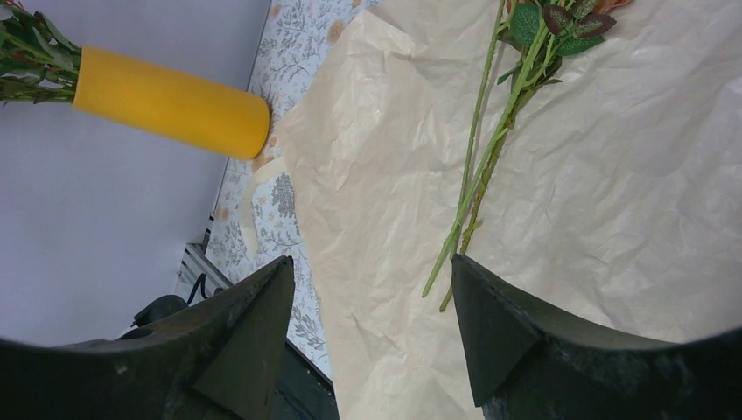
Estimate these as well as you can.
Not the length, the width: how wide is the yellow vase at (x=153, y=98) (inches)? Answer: 4.0 in
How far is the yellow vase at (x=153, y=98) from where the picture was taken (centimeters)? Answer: 54.7 cm
